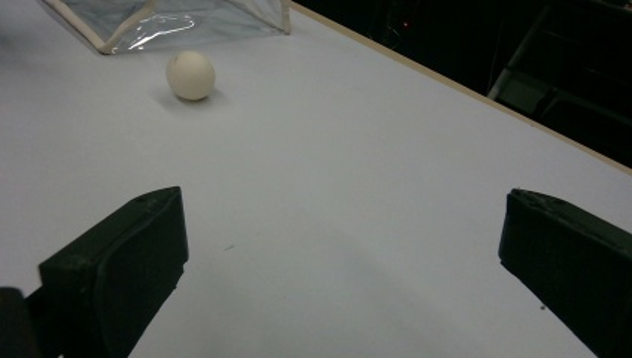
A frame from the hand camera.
### I'm about to grab the white ball near (190, 67). How wide is it? No need to be exact. Answer in a sentence.
Side to side, the width of the white ball near (190, 67) is about 4 centimetres.

